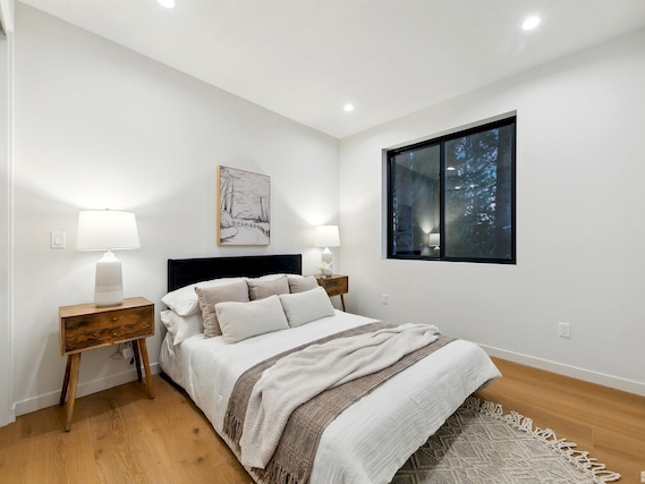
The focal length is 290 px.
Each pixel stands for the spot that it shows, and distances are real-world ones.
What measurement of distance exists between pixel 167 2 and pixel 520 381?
3.85m

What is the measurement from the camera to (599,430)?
181 cm

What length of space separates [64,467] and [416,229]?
3.62m

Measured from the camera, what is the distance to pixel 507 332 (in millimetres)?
2838

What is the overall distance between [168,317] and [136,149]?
1.42m

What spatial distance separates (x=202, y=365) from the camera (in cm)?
193

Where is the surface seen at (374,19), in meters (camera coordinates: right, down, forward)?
(0.37, -1.58, 2.09)

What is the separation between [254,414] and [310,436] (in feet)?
1.26

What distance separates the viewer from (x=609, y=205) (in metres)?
2.31

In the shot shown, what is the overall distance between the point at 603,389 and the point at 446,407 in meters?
1.72

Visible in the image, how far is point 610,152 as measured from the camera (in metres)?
2.30

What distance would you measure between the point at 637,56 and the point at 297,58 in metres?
2.61

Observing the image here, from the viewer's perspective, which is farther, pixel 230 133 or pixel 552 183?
pixel 230 133

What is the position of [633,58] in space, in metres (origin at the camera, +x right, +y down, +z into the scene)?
(2.35, -1.39, 2.22)

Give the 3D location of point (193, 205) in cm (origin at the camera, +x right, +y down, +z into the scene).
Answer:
(-122, -34, 278)

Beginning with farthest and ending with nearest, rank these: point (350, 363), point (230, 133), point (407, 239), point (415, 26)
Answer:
1. point (407, 239)
2. point (230, 133)
3. point (415, 26)
4. point (350, 363)

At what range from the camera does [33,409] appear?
2012mm

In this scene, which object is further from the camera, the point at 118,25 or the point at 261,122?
the point at 261,122

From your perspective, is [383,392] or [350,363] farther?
[350,363]

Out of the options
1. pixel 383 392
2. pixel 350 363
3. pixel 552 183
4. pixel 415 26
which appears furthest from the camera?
pixel 552 183

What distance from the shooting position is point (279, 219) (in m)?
3.53

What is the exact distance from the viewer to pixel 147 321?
2137mm

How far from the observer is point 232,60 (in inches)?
100
